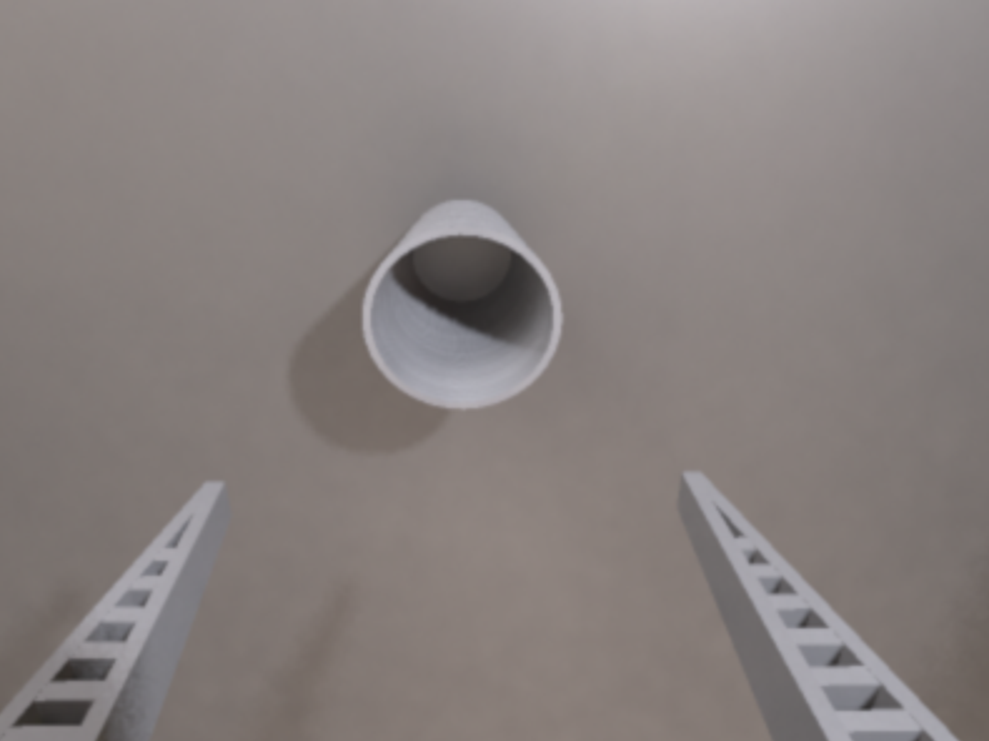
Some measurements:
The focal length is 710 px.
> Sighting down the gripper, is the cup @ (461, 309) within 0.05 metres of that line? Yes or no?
Yes.
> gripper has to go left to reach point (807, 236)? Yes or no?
No.
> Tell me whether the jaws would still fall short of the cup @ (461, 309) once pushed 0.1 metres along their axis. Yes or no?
Yes.
